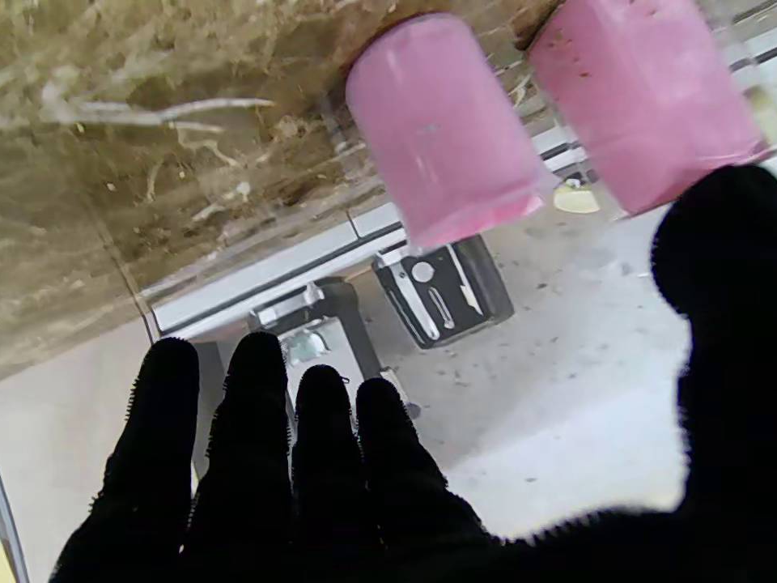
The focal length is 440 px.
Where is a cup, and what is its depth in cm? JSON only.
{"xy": [443, 130], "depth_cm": 16.9}
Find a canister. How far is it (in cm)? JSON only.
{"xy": [643, 96], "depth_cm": 19.2}
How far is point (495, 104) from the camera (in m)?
0.18
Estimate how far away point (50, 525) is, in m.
0.46
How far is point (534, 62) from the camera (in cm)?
23.3
